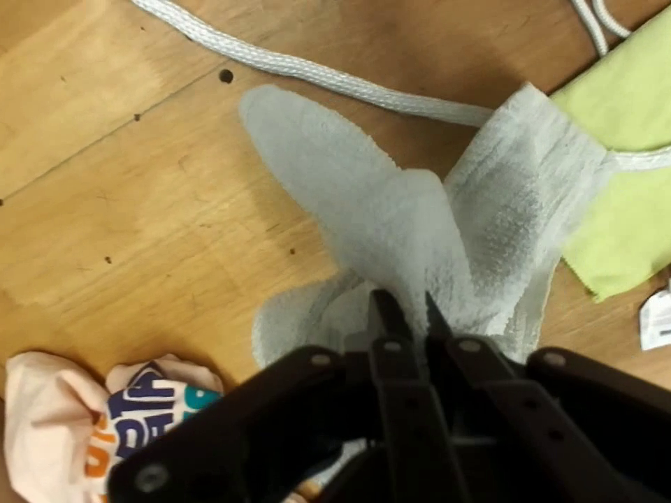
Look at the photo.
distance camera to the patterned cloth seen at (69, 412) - 40cm
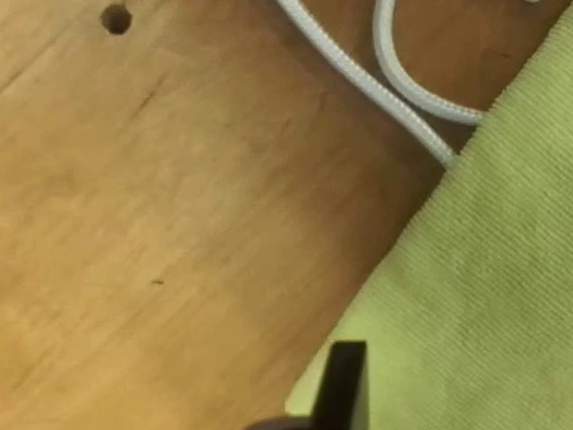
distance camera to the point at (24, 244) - 27cm
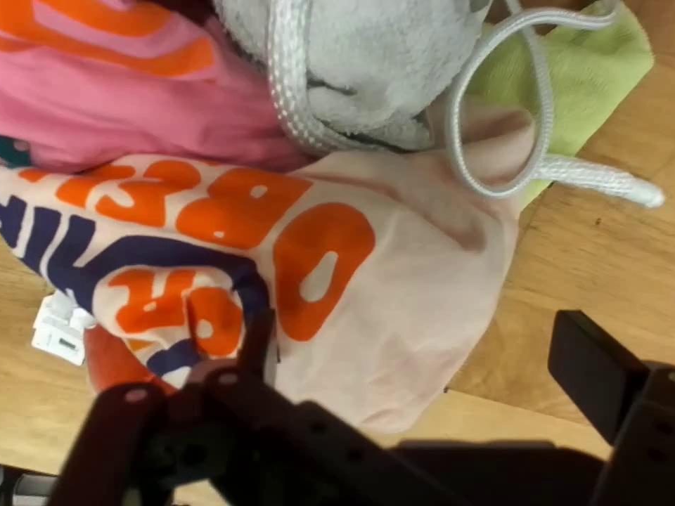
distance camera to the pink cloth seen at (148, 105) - 18cm
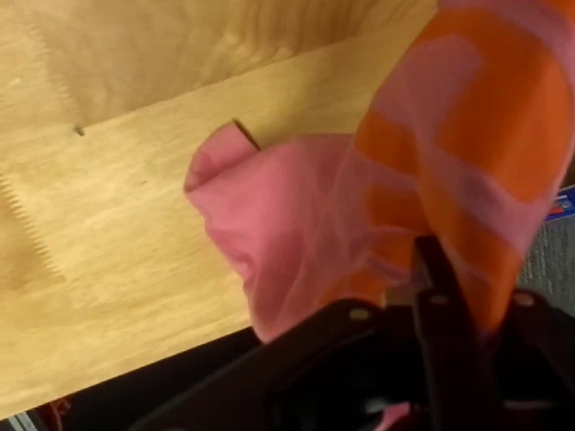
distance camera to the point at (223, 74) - 31cm
